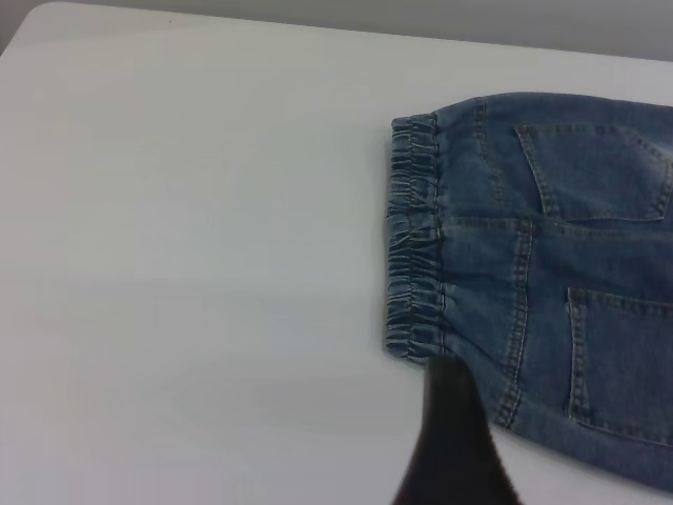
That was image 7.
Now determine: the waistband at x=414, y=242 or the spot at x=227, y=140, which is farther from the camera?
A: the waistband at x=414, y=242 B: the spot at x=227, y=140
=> B
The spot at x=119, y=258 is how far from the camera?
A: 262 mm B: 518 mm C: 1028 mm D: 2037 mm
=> B
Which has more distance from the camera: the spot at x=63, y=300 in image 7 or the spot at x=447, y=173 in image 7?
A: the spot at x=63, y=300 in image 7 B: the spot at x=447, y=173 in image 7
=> B
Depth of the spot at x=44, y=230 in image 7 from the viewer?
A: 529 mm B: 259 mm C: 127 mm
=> A
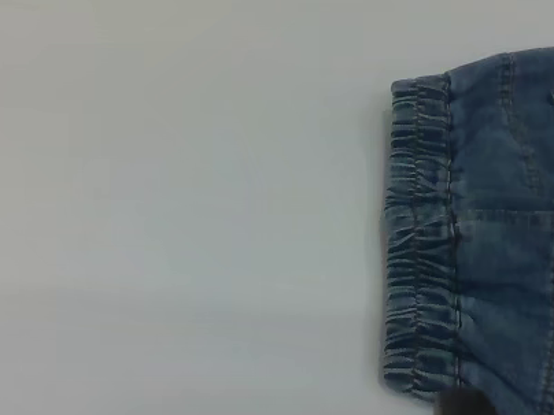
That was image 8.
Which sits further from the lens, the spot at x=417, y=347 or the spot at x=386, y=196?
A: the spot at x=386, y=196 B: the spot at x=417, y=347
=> A
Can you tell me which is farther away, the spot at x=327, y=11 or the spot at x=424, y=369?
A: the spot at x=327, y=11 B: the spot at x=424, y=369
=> A
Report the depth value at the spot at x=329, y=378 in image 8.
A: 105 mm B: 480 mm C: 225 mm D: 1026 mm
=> B
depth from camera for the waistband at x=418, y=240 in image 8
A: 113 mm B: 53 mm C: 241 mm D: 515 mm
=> D
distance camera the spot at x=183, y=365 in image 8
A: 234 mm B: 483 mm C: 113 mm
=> B
